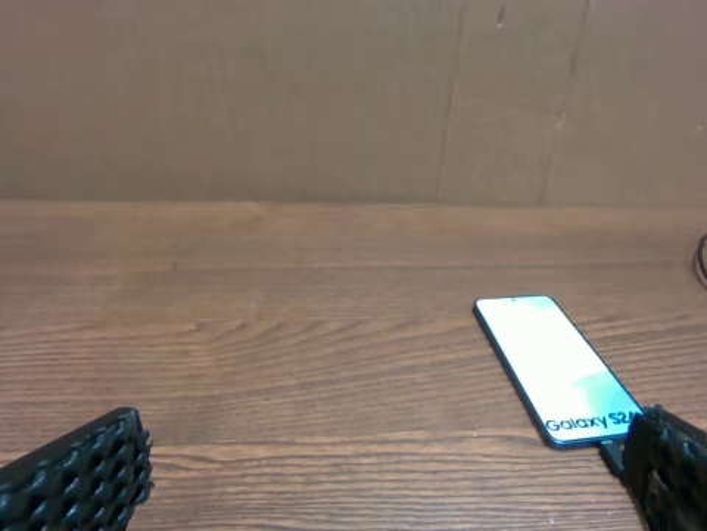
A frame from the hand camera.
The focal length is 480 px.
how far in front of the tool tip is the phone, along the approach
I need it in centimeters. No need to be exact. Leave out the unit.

18

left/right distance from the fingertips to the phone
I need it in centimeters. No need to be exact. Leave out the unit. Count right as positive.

14

